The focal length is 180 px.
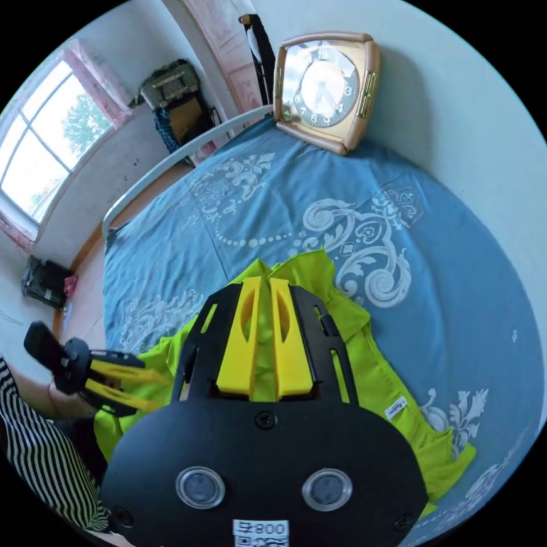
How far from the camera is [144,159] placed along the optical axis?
71.24 inches

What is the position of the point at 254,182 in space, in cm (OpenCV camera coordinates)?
(-5.4, -26.3, 47.0)

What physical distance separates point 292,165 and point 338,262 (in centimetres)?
33.9

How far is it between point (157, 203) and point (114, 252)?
0.856ft

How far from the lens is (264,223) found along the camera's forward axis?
1.284ft

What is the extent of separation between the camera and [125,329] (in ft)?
1.181

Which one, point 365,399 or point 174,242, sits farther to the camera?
point 174,242

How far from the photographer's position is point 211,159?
61.7 centimetres

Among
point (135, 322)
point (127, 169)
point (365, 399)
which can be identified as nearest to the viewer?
point (365, 399)

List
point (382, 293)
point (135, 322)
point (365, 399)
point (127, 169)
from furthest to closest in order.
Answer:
1. point (127, 169)
2. point (135, 322)
3. point (382, 293)
4. point (365, 399)

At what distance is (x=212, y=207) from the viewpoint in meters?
0.465

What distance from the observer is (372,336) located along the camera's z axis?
0.239m

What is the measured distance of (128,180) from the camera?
73.65 inches

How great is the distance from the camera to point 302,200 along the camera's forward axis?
39.8cm

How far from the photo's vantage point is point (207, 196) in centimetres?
49.7

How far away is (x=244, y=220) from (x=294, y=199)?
5.14 inches

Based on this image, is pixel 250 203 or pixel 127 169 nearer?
pixel 250 203

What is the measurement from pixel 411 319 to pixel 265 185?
45.8 centimetres

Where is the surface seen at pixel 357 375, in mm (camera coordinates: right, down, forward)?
(122, 144, 211)

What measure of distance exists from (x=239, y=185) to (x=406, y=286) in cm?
48.4

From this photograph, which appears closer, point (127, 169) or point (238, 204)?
point (238, 204)

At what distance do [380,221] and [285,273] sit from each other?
0.250 meters

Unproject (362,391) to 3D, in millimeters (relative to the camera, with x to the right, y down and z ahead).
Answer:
(130, 166, 200)
